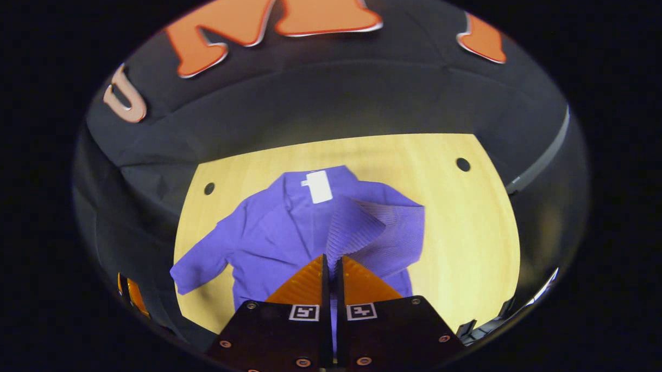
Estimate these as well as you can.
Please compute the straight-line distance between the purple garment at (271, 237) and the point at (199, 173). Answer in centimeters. 49.2 centimeters
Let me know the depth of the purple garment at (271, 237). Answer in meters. 0.377 meters
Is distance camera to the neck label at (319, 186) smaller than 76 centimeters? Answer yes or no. Yes
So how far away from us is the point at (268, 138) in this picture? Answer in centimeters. 47.4 centimeters
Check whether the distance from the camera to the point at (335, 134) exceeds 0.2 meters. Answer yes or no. Yes
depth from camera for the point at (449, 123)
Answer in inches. 15.7 inches
